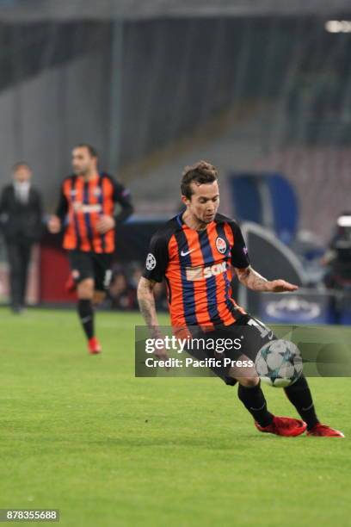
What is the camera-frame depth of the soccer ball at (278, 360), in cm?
1422.7
